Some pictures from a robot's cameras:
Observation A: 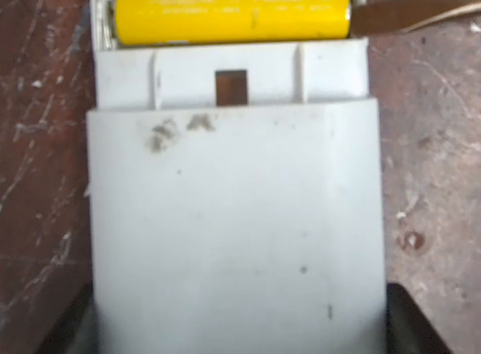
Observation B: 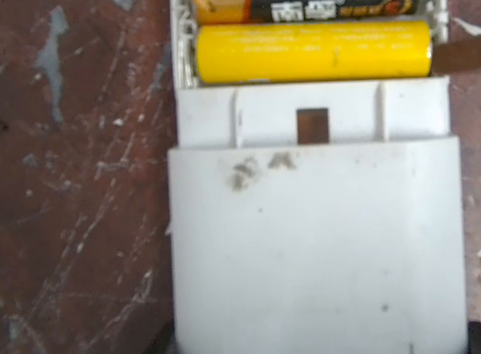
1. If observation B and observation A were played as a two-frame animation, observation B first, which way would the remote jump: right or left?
Left.
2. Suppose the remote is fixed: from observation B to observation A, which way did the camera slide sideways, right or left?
Right.
